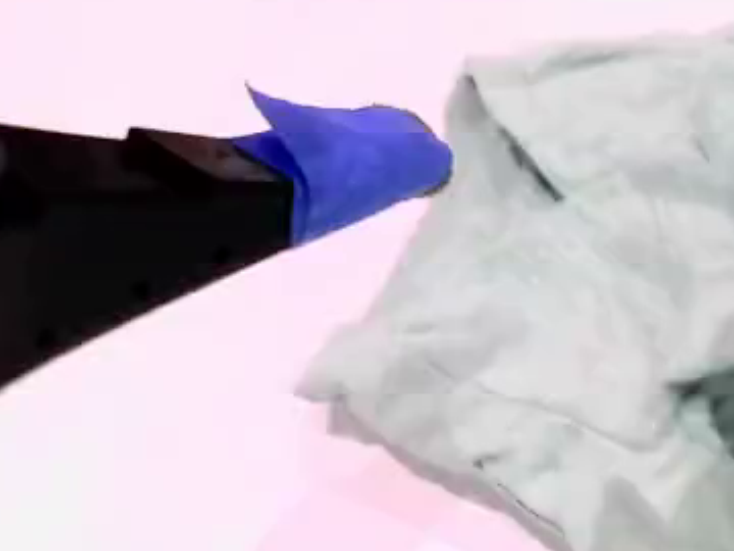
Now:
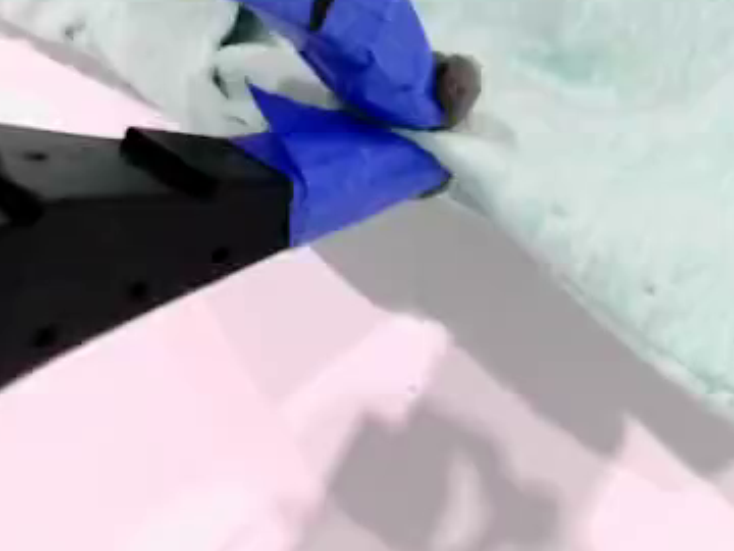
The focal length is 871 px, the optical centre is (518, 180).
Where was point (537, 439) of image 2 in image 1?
out of view
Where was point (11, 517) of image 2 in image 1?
out of view
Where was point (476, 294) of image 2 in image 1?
out of view
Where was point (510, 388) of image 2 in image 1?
out of view
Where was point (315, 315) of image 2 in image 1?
out of view
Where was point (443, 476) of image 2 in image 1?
out of view
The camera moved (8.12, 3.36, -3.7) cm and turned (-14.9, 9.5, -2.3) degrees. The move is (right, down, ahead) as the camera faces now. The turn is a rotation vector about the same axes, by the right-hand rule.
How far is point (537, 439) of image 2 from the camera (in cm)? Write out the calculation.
Match in image 1: out of view, so can't triangulate
Depth by eye: about 14.7 cm
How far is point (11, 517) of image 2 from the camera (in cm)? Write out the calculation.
Match in image 1: out of view, so can't triangulate
Depth by eye: about 20.6 cm
